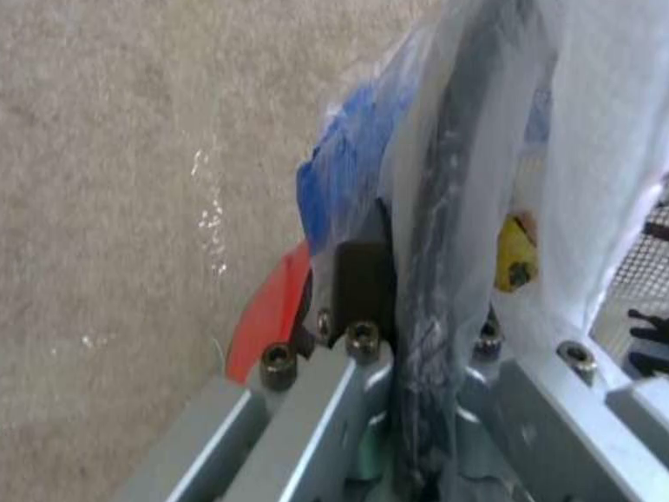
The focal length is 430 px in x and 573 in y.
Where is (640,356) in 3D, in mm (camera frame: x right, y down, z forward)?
(165, 43, 220)

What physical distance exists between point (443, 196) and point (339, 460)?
1.79 inches

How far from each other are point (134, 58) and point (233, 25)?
11.0 cm

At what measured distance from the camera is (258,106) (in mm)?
445

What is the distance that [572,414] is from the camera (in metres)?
0.07

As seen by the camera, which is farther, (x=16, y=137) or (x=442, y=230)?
(x=16, y=137)

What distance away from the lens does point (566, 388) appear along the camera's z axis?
7.7 cm

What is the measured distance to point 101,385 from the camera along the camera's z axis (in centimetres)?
32.0

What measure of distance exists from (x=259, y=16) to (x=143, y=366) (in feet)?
1.01

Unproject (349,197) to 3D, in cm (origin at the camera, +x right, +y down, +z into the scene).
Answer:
(0.5, -1.2, 12.8)

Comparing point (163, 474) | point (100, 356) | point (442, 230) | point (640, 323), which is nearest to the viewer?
point (163, 474)

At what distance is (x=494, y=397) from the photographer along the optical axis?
9.1 cm

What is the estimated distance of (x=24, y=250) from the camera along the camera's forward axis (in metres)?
0.32

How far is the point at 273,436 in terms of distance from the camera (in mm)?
73

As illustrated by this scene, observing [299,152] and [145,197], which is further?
[299,152]

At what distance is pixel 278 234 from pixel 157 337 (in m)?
0.13

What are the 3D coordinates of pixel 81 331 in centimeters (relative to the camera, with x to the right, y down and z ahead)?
(-18.5, 4.4, 32.3)

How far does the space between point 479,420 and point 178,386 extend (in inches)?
11.64

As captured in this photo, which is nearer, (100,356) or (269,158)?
(100,356)

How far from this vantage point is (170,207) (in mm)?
376

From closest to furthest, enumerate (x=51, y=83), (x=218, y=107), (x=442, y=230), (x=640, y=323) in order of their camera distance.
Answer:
1. (x=442, y=230)
2. (x=640, y=323)
3. (x=51, y=83)
4. (x=218, y=107)

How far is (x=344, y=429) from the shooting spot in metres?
0.08

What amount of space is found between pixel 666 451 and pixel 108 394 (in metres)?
0.34
